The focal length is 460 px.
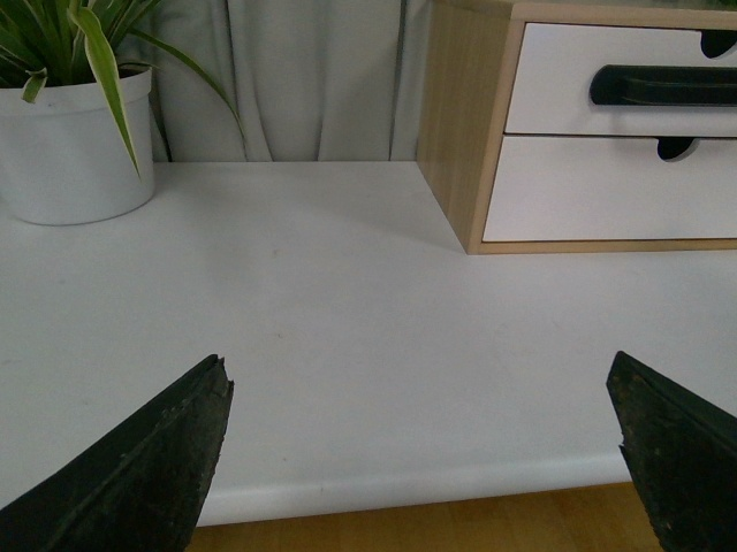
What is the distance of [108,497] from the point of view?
0.061 m

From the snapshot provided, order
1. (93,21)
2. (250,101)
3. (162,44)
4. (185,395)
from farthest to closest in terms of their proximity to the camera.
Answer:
(250,101) > (162,44) > (93,21) > (185,395)

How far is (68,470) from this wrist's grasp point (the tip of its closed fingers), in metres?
0.065

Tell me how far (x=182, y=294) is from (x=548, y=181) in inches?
13.12

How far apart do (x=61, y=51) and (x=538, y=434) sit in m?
0.511

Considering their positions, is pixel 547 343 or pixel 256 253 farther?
pixel 256 253

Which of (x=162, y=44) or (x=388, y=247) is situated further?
(x=162, y=44)

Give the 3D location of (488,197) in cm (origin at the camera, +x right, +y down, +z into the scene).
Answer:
(10.9, -7.7, 41.3)

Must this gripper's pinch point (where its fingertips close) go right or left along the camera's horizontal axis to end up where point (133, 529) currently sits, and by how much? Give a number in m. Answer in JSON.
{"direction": "left", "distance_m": 0.045}

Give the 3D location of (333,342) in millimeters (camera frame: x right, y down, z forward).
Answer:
(-25, 44, 338)

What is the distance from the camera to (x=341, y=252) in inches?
17.80

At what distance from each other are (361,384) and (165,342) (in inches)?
5.86

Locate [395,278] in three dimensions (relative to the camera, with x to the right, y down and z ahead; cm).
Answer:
(2.5, -0.4, 41.2)

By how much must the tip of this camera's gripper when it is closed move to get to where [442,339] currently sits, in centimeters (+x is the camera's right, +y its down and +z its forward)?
(4.5, 2.4, 24.2)

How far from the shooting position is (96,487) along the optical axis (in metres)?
0.062

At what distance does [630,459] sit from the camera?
91 millimetres

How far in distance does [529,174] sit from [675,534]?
0.361 metres

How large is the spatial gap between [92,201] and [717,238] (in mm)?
646

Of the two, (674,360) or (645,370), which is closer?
(645,370)

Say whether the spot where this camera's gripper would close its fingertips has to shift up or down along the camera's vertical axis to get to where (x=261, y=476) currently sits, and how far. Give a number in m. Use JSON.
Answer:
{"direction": "down", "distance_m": 0.085}

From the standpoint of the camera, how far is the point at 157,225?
494 millimetres

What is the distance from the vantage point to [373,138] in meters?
0.654

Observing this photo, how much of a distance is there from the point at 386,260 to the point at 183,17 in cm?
38.6

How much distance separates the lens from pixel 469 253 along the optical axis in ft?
1.476

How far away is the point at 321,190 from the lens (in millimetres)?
590

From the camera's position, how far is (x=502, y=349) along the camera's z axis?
33.6cm

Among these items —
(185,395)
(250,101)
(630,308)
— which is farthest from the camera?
(250,101)
